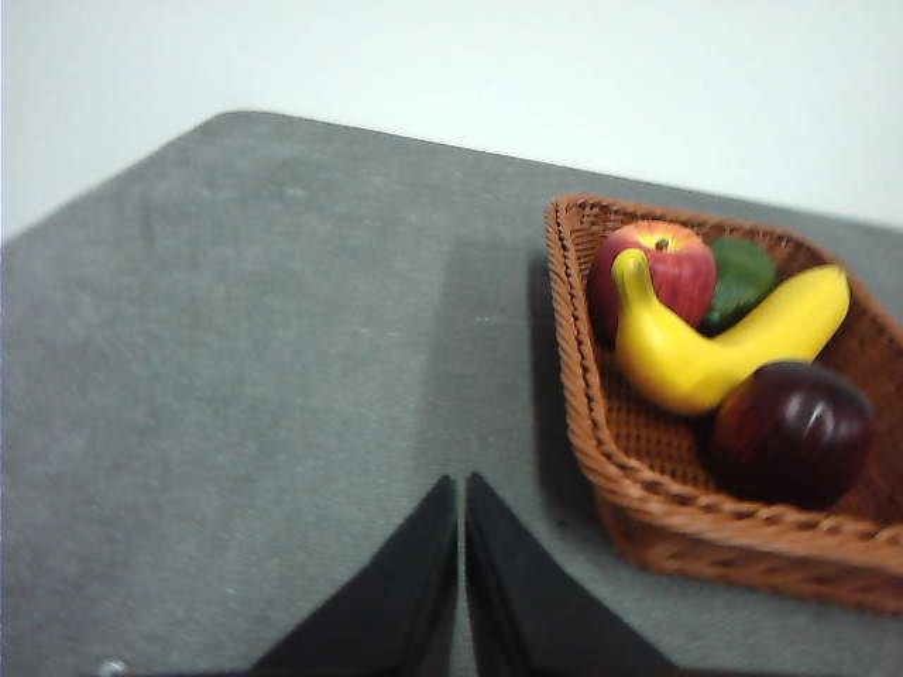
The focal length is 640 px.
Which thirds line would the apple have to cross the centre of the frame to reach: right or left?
Left.
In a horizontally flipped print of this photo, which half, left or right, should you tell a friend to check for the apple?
Left.
